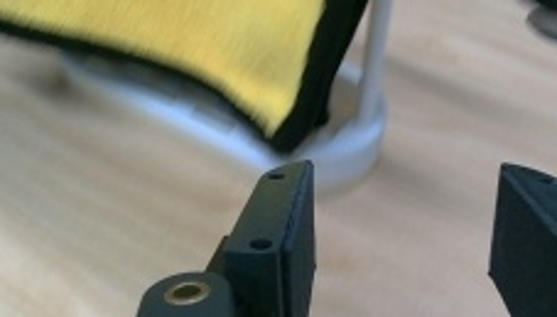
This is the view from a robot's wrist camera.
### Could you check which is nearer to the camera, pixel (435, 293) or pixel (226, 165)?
Pixel (435, 293)

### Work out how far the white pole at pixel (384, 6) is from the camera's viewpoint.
18.1 cm

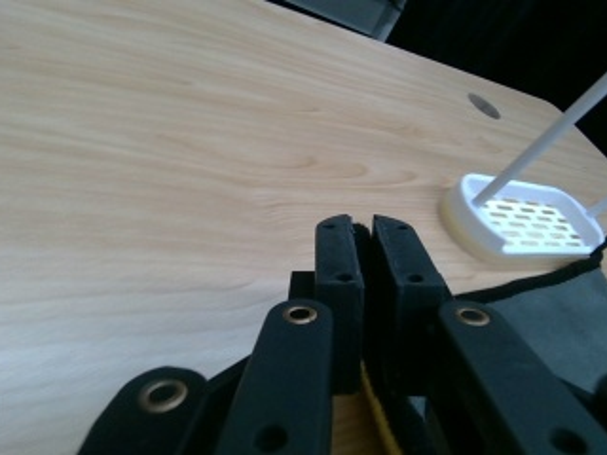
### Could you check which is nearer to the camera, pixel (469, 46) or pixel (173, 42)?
Pixel (173, 42)

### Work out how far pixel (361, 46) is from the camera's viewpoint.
45.4 cm

